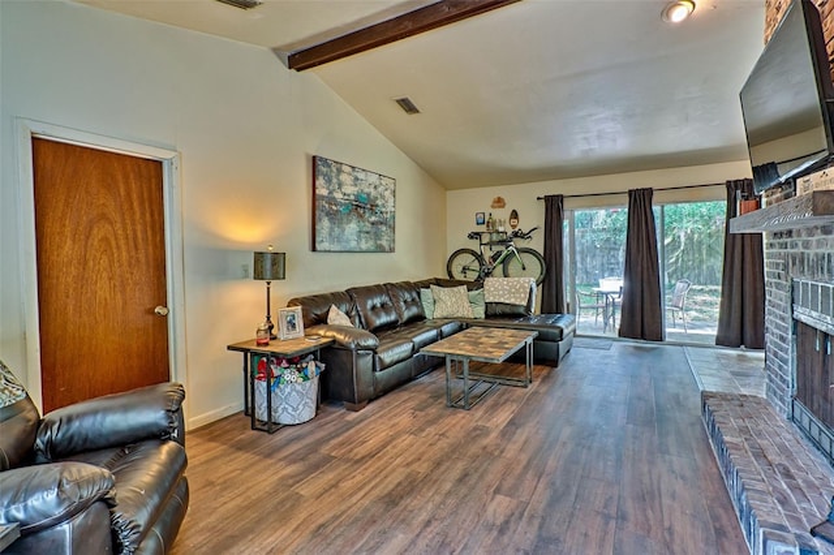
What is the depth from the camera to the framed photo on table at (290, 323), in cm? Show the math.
Edges: (290, 306), (290, 339)
True span across the line of sight ~ 27.4 cm
Span in the image = 339 - 306 = 33 px
Focal length ~ 420 px
Depth = focal length * true span / span in the image = 420 * 27.4 / 33 = 348.7 cm
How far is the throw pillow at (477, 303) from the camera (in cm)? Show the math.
Edges: (475, 290), (481, 318)
True span across the line of sight ~ 39.2 cm
Span in the image = sqrt((481 - 475)**2 + (318 - 290)**2) = 29 px
Depth = focal length * true span / span in the image = 420 * 39.2 / 29 = 567.7 cm
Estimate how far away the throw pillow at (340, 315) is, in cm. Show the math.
Edges: (327, 323), (352, 323)
True span across the line of sight ~ 24.0 cm
Span in the image = 352 - 327 = 25 px
Depth = focal length * true span / span in the image = 420 * 24.0 / 25 = 403.2 cm
